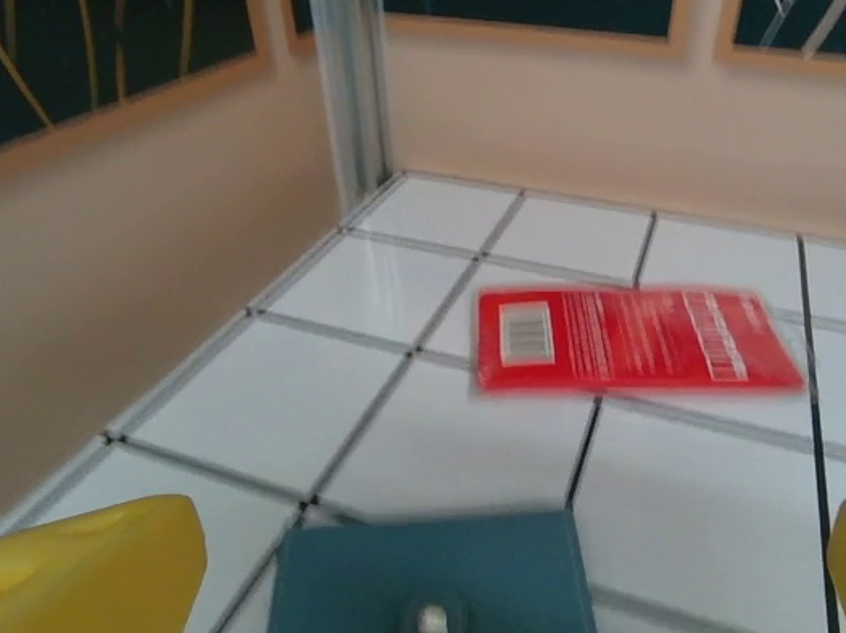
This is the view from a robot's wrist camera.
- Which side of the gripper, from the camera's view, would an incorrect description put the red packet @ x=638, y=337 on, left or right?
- Left
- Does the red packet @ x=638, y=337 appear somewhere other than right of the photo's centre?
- No
